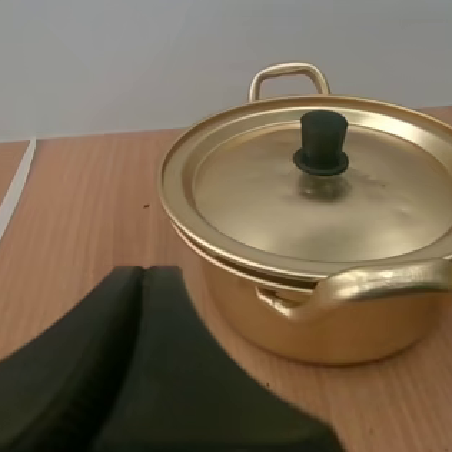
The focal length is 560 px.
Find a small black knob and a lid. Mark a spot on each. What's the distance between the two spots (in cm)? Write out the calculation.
Small black knob: pixel (321, 158), depth ≈ 27.5 cm
Lid: pixel (305, 188), depth ≈ 26.7 cm
Gap in the image plane ≈ 1.7 cm
Depth gap = 27.5 - 26.7 = 0.8 cm
Distance = sqrt(gap in the image plane^2 + depth gap^2) = sqrt(1.7^2 + 0.8^2) = 1.9 cm
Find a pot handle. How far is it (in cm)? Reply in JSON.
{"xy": [362, 283], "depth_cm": 20.6}
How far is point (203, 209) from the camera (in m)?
0.273
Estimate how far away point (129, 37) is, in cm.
46.0
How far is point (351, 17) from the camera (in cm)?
45.7
